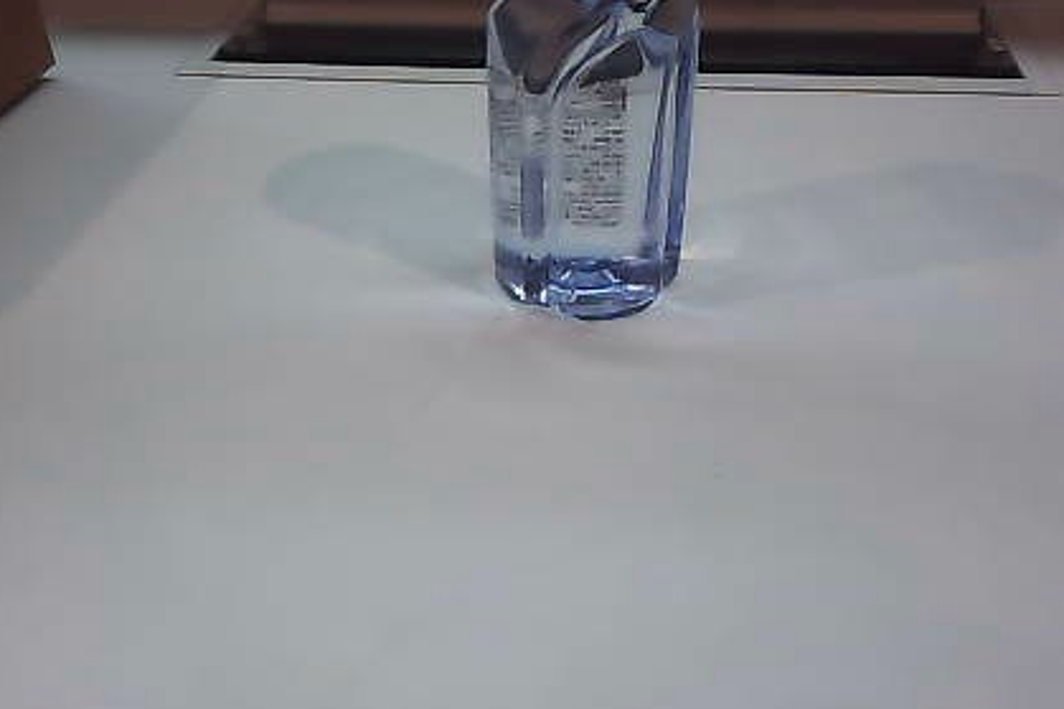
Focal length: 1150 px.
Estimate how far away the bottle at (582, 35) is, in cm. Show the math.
Physical size ≈ 6.0 cm
Endpoints: (486, 35), (699, 35)
Size in the image = 699 - 486 = 213 px
Depth = focal length * physical size / size in the image = 1150 * 6.0 / 213 = 32.4 cm
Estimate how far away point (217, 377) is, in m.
0.35
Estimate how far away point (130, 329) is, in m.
0.37
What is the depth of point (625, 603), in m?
0.27
